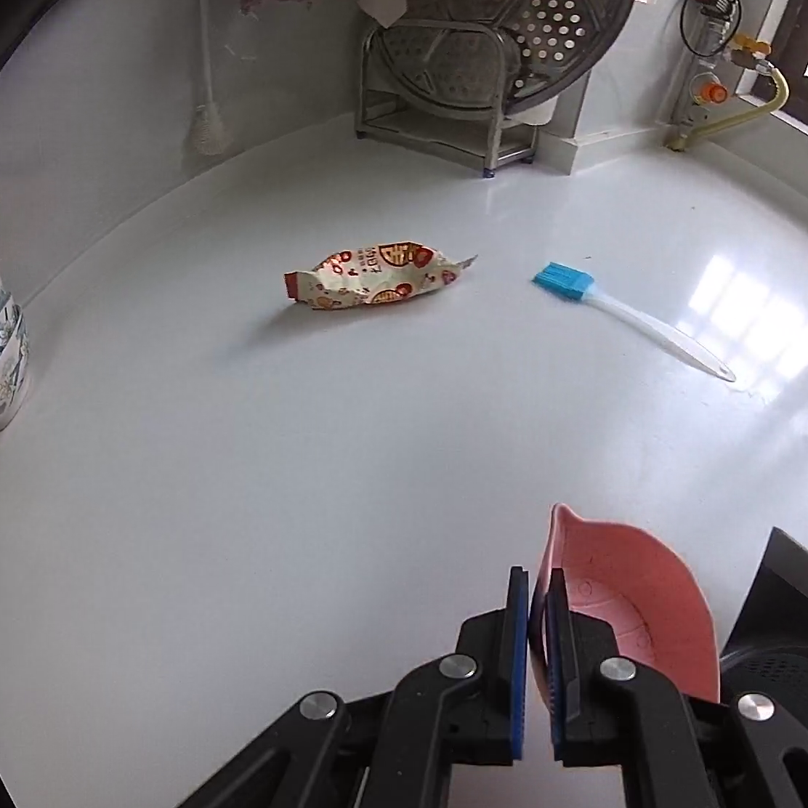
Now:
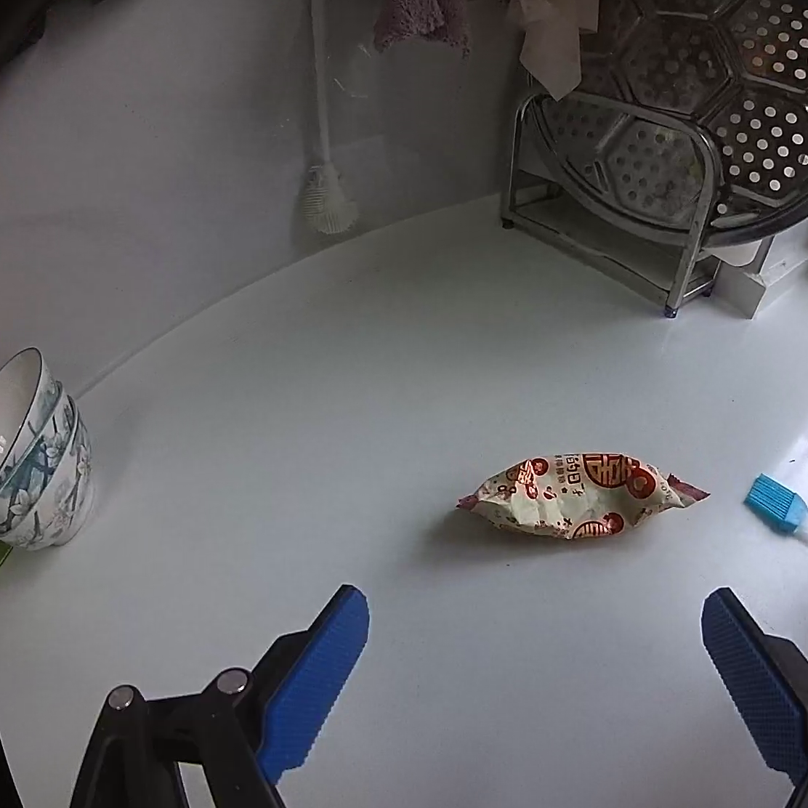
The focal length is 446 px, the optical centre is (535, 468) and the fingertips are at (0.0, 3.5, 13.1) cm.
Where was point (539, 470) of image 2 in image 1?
[345, 258]
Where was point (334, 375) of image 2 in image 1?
[213, 248]
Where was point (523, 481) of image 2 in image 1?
[331, 263]
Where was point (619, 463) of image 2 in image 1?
[407, 248]
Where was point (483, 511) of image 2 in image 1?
[303, 292]
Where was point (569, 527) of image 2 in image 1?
[367, 294]
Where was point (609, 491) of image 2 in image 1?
[400, 269]
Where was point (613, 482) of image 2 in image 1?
[403, 262]
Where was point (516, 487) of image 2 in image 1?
[324, 265]
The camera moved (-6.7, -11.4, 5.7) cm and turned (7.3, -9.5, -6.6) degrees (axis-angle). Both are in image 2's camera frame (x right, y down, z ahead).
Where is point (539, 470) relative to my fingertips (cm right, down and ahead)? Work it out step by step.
Same point in image 1: (345, 258)
Lens distortion: too large to triangulate
Depth ≈ 22.0 cm
Right of the camera = (x - centre x) × depth / focal length = (539 - 535) × 22.0 / 446 = 0.2 cm
Down from the camera = (y - centre y) × depth / focal length = (470 - 468) × 22.0 / 446 = 0.1 cm
Offset = (right, down, depth) - fingertips = (0.2, 0.1, 22.0) - (0.0, 3.5, 13.1) = (0.2, -3.4, 8.9) cm
Between the fingers? no
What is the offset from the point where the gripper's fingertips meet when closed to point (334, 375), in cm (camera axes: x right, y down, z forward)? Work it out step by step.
Same point in image 1: (213, 248)
Lens distortion: too large to triangulate
Depth ≈ 28.4 cm
Right of the camera ≈ -14.1 cm
Down from the camera ≈ -6.5 cm
Offset = (right, down, depth) - fingertips = (-14.1, -6.5, 28.4) - (0.0, 3.5, 13.1) = (-14.1, -10.0, 15.3) cm
Between the fingers? no
